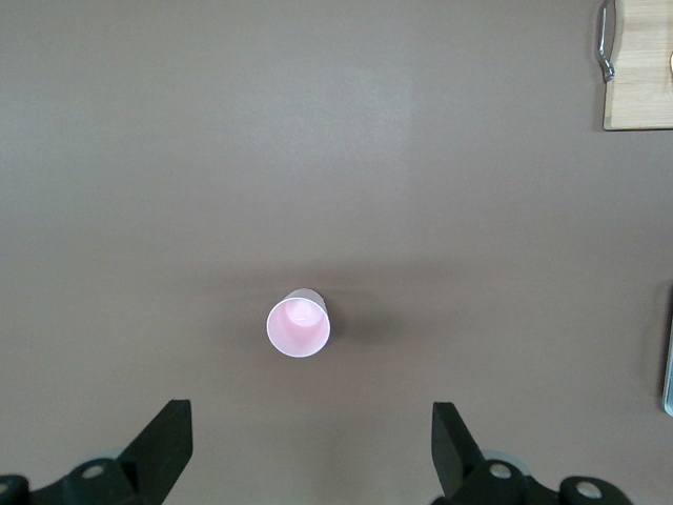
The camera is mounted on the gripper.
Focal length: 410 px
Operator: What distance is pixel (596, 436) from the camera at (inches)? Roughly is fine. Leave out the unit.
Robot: 24
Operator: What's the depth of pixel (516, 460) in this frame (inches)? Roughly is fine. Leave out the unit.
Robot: 24
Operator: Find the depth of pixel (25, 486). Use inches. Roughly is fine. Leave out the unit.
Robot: 4
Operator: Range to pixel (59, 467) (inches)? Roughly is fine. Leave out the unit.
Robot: 24
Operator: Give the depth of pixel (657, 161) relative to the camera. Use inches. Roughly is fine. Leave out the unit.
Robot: 21
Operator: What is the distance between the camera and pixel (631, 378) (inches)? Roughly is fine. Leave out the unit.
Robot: 23
